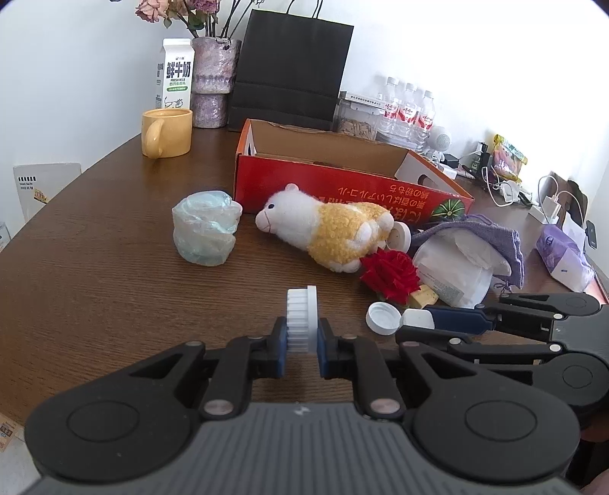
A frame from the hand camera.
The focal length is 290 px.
How long is the white ribbed lid at column 301, row 299 at its longest point?
Maybe 3.4 centimetres.
Any idea how wide the white ribbed lid at column 301, row 299 is?
About 1.5 centimetres.
